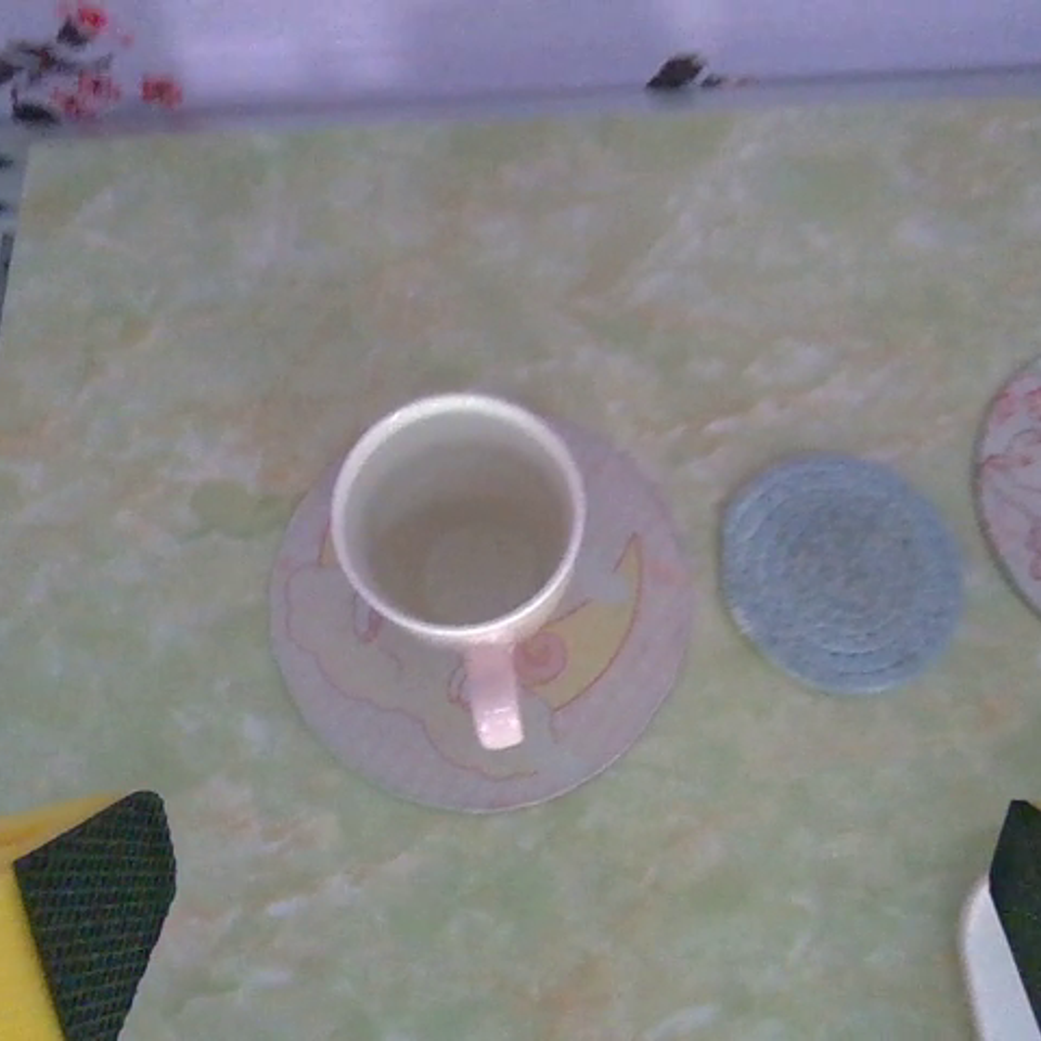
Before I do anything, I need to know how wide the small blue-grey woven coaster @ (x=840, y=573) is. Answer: approximately 107 mm
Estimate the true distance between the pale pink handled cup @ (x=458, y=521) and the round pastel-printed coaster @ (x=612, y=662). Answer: approximately 91 mm
